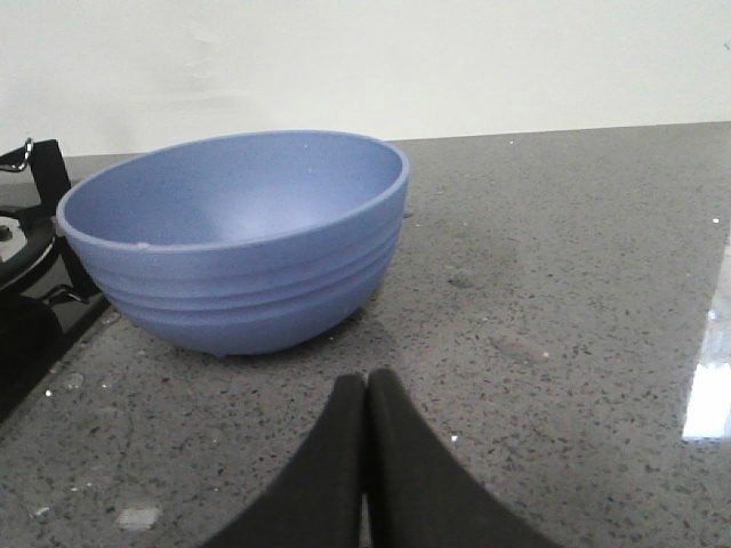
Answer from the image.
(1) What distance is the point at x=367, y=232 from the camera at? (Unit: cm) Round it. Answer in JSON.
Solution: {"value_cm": 20}
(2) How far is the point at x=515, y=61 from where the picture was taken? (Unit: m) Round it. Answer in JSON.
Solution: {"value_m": 0.53}
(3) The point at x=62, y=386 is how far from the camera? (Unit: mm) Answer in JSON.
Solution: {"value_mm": 242}
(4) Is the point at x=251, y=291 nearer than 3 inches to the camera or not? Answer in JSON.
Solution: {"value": false}
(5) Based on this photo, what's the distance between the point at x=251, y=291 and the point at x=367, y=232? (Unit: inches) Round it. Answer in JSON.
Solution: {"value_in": 2}
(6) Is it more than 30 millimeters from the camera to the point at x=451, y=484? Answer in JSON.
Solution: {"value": true}
